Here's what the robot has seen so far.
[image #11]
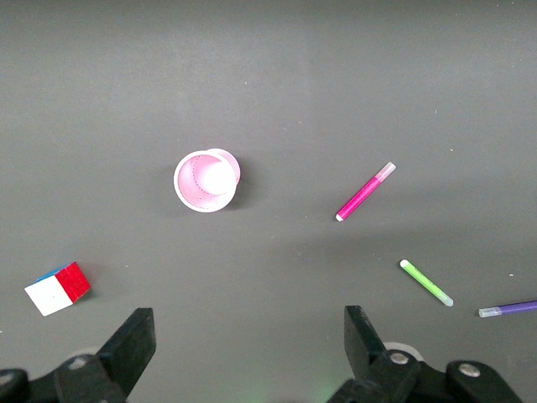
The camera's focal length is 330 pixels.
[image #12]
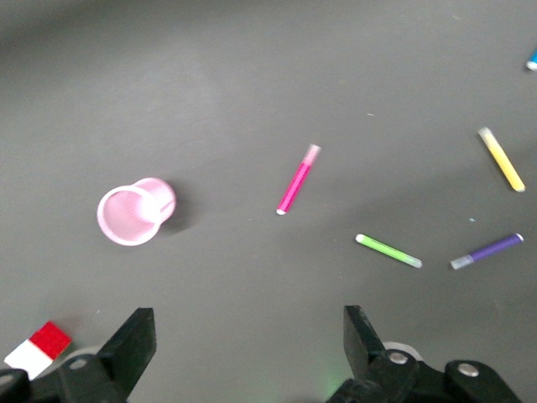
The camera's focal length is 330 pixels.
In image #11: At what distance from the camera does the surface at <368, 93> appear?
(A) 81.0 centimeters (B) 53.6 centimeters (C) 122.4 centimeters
(B) 53.6 centimeters
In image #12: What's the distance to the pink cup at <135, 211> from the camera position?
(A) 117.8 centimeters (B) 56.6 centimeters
(B) 56.6 centimeters
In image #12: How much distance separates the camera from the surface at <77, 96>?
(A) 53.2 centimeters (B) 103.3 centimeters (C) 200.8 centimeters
(A) 53.2 centimeters
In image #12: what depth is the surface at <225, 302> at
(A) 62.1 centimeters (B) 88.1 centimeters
(A) 62.1 centimeters
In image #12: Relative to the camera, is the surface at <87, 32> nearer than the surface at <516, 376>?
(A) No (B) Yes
(B) Yes
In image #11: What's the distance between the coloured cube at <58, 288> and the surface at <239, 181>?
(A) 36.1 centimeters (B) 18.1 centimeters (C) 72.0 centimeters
(A) 36.1 centimeters
